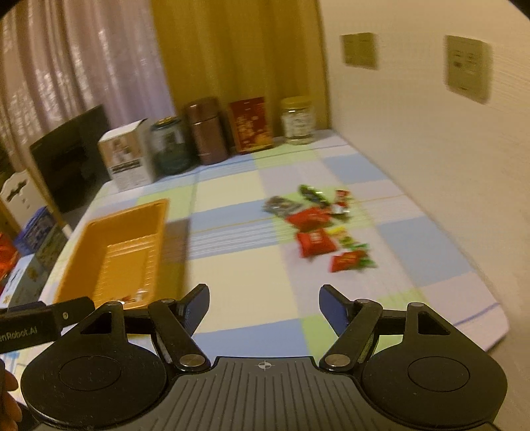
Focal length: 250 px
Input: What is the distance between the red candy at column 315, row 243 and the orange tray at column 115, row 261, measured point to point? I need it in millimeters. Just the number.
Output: 399
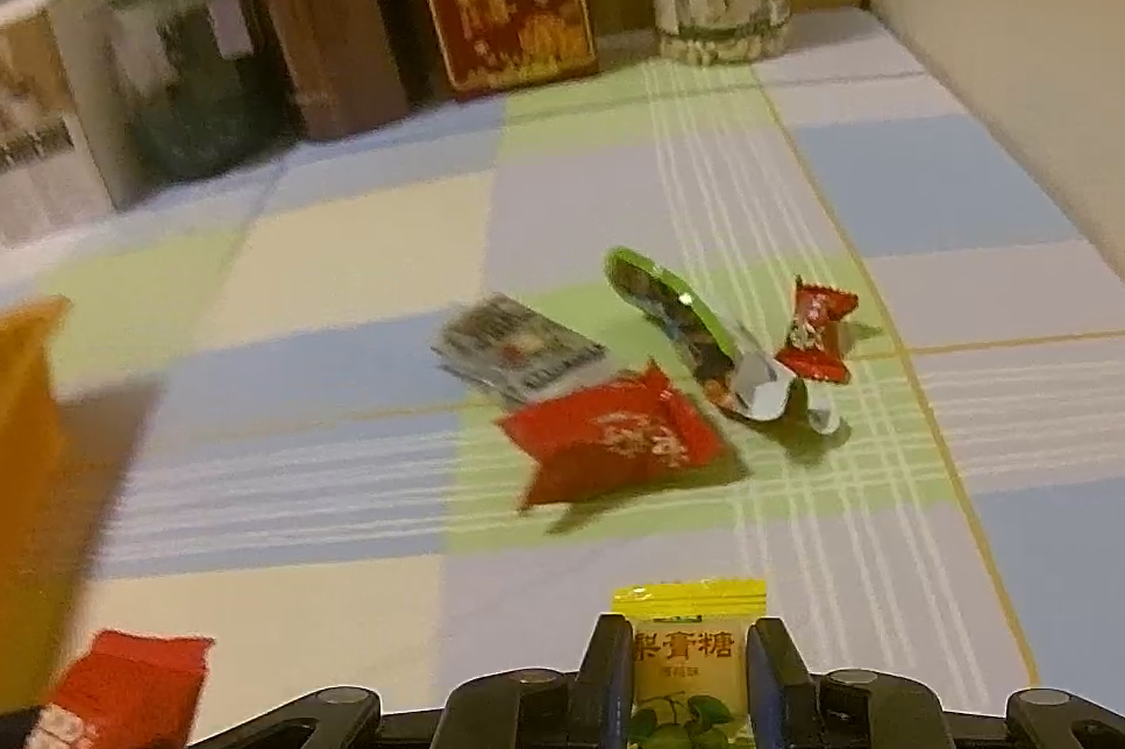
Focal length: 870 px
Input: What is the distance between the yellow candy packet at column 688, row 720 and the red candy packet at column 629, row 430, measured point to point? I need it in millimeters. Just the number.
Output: 161
